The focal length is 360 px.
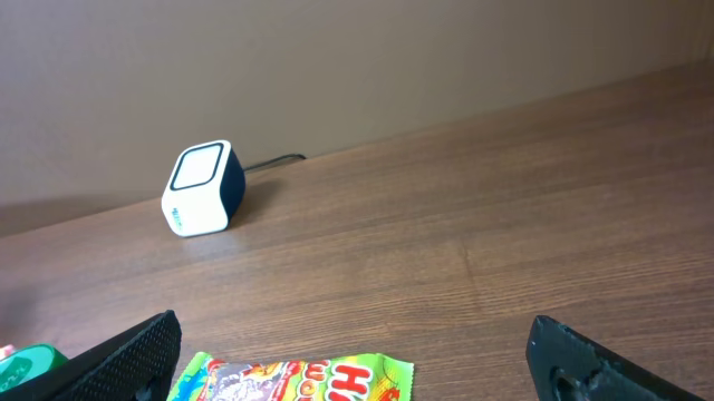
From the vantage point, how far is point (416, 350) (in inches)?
10.44

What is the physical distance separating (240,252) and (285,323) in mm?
145

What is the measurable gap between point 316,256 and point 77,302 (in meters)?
0.312

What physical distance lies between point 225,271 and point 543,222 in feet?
1.115

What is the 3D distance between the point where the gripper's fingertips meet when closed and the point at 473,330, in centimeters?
20.3

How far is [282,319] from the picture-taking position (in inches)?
12.89

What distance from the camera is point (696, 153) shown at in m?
0.366

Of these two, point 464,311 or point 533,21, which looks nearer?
point 464,311

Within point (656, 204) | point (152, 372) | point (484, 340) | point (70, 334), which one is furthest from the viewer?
point (70, 334)

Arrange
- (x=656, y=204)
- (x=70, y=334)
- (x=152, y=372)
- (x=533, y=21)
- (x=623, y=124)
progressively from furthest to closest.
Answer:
(x=533, y=21) > (x=623, y=124) > (x=70, y=334) > (x=656, y=204) > (x=152, y=372)

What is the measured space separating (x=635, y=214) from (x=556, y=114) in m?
0.246

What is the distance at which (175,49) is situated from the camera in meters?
0.532

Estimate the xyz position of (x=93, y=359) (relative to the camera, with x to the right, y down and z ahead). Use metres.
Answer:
(-0.048, 0.030, 0.067)

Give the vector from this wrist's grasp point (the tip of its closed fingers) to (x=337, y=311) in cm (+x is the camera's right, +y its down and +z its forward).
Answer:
(-1.4, 6.4, 22.3)

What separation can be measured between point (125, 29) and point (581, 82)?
0.687 metres

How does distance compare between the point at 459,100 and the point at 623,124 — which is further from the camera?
the point at 459,100

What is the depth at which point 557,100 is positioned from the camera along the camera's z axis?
1.818 ft

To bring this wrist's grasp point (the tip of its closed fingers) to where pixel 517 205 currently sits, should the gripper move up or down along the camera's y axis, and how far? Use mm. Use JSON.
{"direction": "up", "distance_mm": 28}

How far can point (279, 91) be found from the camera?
1.855 feet

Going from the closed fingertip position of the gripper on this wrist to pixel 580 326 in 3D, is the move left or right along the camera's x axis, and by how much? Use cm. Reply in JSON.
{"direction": "right", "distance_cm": 15.6}

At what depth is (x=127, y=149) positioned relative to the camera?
61.8 centimetres

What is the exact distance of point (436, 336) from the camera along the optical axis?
0.887 ft

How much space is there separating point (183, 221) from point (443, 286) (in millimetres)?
358

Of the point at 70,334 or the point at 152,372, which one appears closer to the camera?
the point at 152,372

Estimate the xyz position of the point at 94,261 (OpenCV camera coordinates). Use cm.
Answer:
(-37.7, 9.0, 52.1)

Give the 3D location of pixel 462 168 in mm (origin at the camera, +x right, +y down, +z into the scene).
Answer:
(139, -39, 463)

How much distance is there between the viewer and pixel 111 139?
608mm
